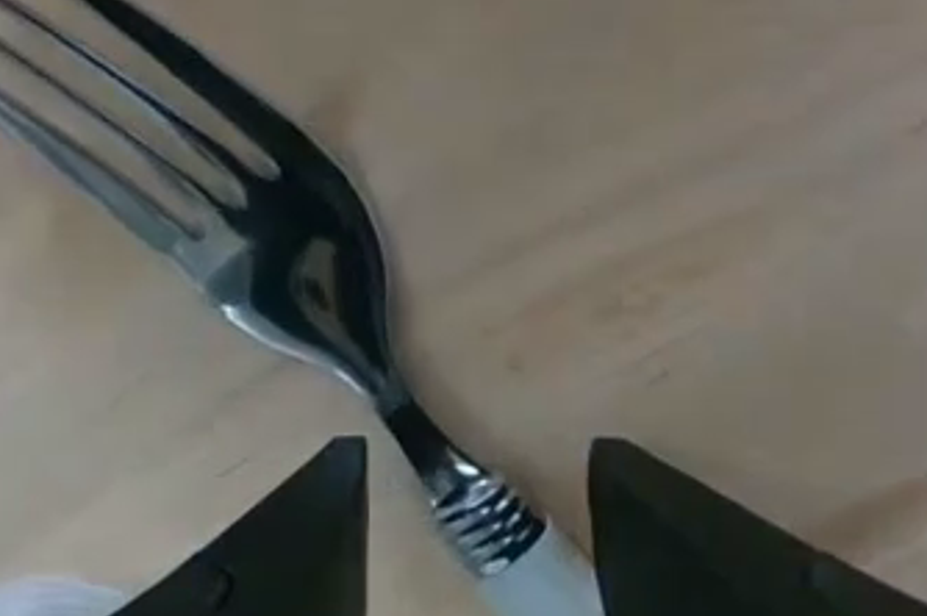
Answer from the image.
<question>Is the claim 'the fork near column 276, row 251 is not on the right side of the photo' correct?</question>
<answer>Yes.</answer>
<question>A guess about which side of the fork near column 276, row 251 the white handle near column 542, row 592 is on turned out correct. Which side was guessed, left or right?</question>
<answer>Right.</answer>
